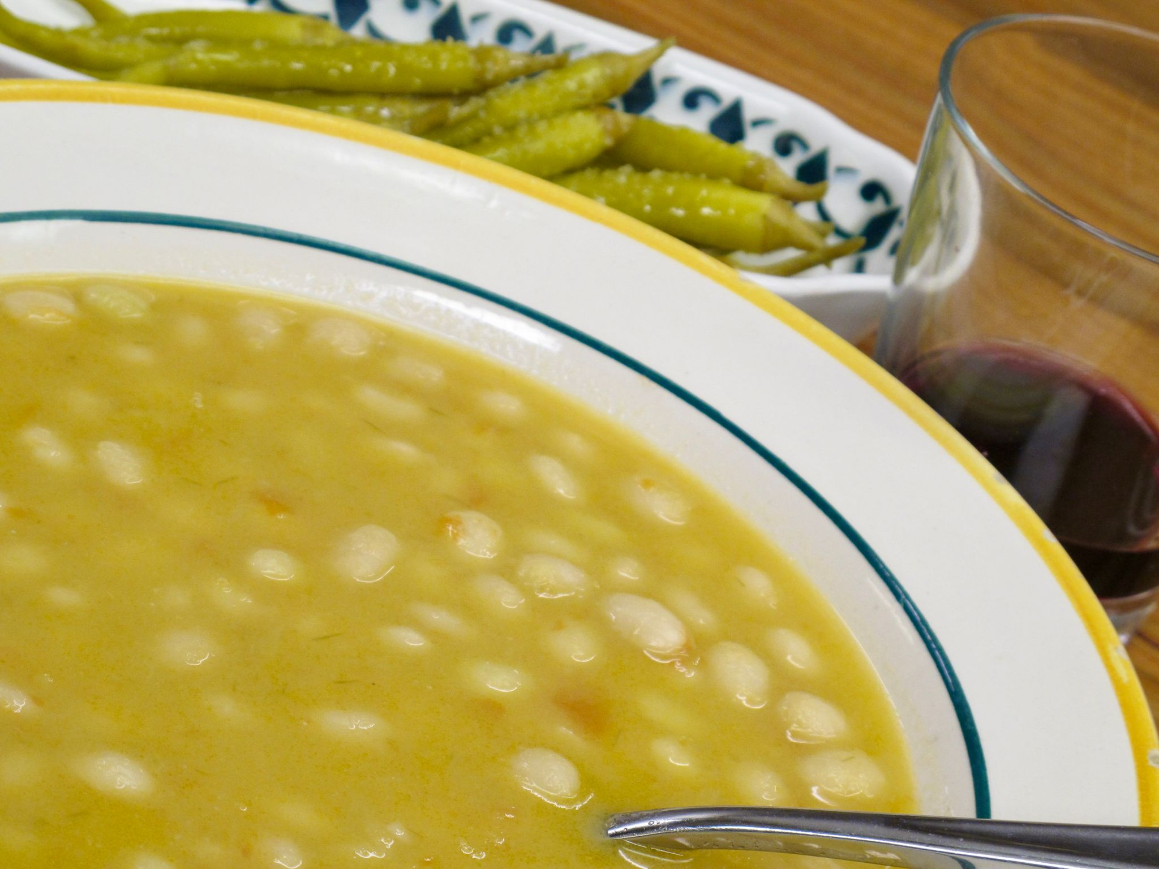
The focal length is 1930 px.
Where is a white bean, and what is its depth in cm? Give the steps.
Location: (842, 774)
Opposite edges: (800, 770), (884, 779)
Apparent span = sqrt((884 - 800)**2 + (779 - 770)**2) = 84 px
Actual span ~ 1.1 cm
Distance = focal length * actual span / apparent span = 1930 * 1.1 / 84 = 25.3 cm
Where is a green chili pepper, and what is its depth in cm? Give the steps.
Location: (347, 66)
Opposite edges: (121, 77), (566, 59)
Apparent span = sqrt((566 - 121)**2 + (77 - 59)**2) = 445 px
Actual span ~ 8.6 cm
Distance = focal length * actual span / apparent span = 1930 * 8.6 / 445 = 37.3 cm
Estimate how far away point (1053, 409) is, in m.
0.299
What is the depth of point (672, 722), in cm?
26.2
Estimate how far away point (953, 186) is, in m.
0.303
